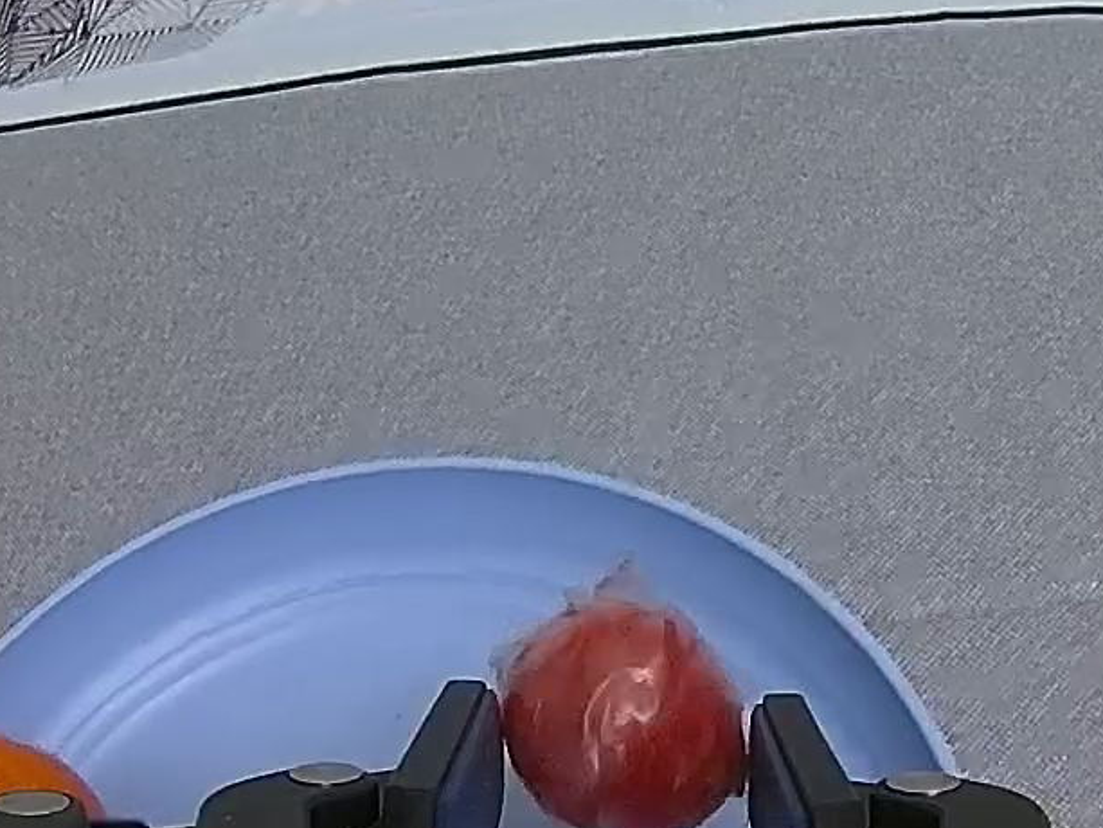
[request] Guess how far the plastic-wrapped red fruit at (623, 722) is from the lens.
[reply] 14.0 centimetres
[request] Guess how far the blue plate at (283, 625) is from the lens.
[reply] 26.3 centimetres
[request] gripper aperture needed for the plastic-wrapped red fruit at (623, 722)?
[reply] 2.5 centimetres
